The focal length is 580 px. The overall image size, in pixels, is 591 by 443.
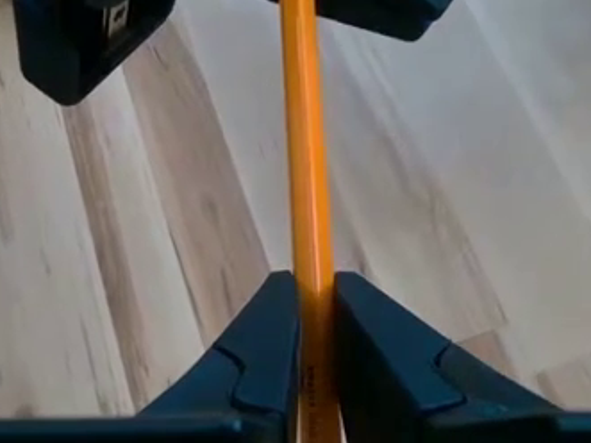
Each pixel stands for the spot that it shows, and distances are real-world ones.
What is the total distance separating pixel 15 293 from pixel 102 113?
111 mm

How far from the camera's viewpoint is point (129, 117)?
316 mm

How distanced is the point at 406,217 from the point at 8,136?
239 mm

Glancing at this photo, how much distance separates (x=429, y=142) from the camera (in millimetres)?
267

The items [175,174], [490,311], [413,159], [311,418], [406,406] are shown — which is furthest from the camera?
[175,174]

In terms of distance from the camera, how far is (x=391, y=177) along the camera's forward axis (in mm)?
269

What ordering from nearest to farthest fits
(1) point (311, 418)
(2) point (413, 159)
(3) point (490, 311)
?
(1) point (311, 418)
(3) point (490, 311)
(2) point (413, 159)

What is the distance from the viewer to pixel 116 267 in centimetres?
29.9

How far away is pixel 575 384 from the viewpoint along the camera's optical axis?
23.2 cm

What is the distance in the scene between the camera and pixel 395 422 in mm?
68

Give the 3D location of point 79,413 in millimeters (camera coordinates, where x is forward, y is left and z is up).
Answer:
(287, 108, -96)

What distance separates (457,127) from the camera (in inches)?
10.41

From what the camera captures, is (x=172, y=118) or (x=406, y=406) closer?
(x=406, y=406)

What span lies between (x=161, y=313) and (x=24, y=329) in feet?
0.273

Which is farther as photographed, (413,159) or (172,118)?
(172,118)

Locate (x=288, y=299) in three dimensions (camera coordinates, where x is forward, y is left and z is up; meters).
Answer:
(0.092, 0.001, -0.012)

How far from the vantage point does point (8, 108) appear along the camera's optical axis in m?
0.341

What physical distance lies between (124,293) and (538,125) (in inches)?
8.34

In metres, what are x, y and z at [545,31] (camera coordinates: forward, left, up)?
(0.262, -0.112, 0.086)

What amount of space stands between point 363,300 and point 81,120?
0.906 ft

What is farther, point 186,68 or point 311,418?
point 186,68

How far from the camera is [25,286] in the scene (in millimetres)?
311
